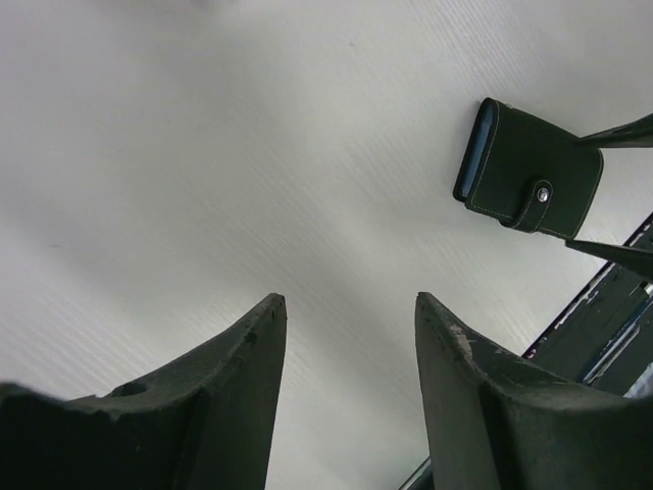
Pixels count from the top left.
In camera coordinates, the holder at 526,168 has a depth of 0.29 metres.
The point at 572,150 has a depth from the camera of 0.30 metres.
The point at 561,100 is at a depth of 0.32 metres.
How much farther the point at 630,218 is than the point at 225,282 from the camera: 0.08 metres.
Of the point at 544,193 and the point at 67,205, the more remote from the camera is the point at 544,193.
